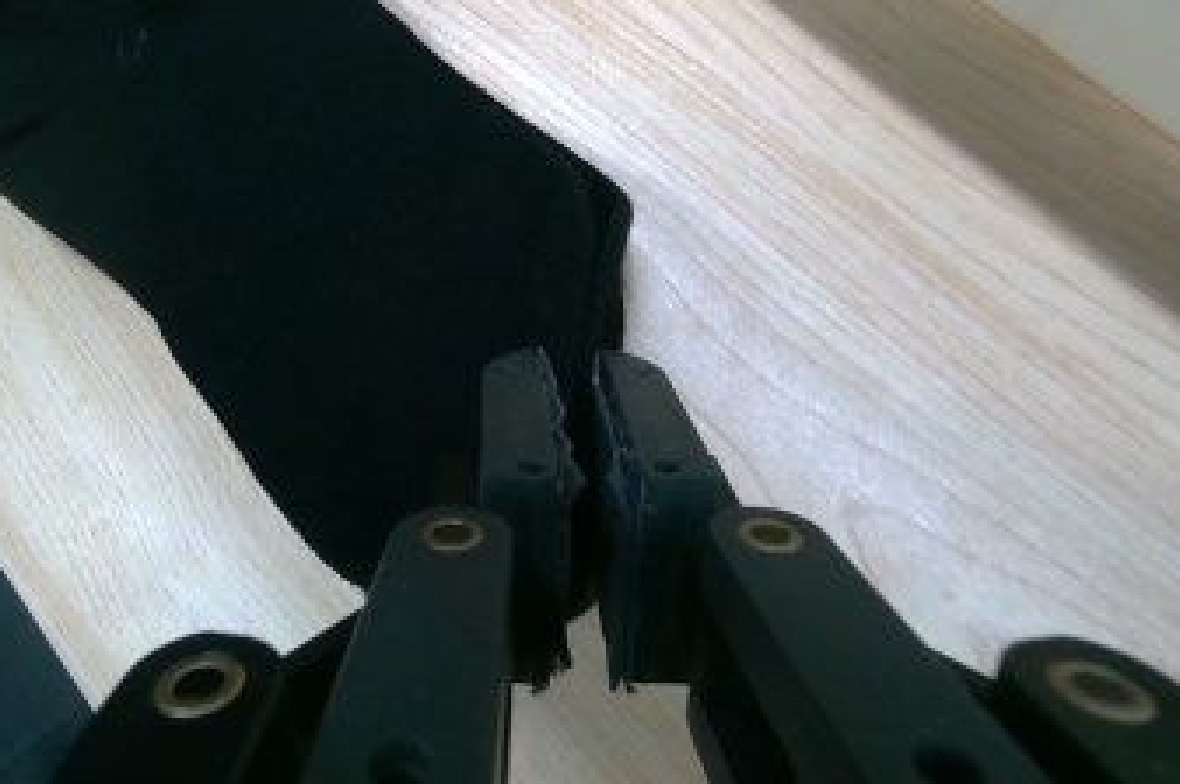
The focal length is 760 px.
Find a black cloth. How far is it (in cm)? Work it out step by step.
Position in the image: (358, 236)
Edge pixels: (128, 288), (409, 35)
Apparent size = √((409 - 128)² + (288 - 35)²) = 378 px
Real size ≈ 8.1 cm
Depth = focal length · real size / apparent size = 760 · 8.1 / 378 = 16.3 cm
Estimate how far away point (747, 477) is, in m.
0.136
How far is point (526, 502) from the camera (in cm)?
7.5
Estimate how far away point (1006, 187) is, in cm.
13.6
